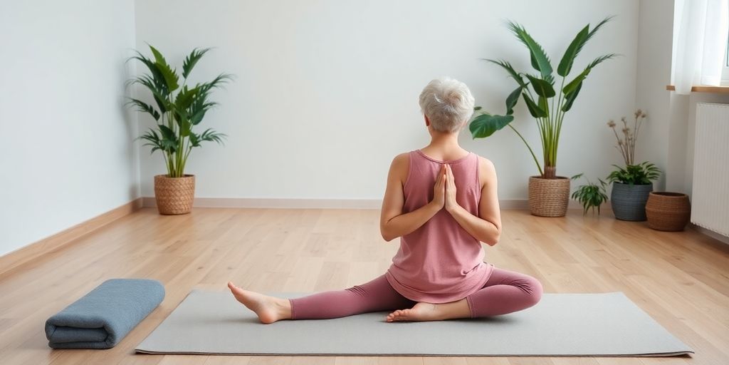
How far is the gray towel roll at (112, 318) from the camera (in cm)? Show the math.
Edge pixels: (55, 349), (159, 281)
Actual size: about 39.8 cm
Apparent size = sqrt((159 - 55)^2 + (349 - 281)^2) = 124 px
Focal length: about 730 px
Distance from the camera = focal length * actual size / apparent size = 730 * 39.8 / 124 = 234.3 cm
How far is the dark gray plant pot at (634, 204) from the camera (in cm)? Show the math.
Edge pixels: (611, 190), (652, 189)
Actual size: about 26.4 cm
Apparent size = sqrt((652 - 611)^2 + (190 - 189)^2) = 41 px
Distance from the camera = focal length * actual size / apparent size = 730 * 26.4 / 41 = 470.0 cm
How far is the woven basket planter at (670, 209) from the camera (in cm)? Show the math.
Edge pixels: (644, 210), (690, 210)
Actual size: about 26.8 cm
Apparent size = 690 - 644 = 46 px
Distance from the camera = focal length * actual size / apparent size = 730 * 26.8 / 46 = 425.3 cm
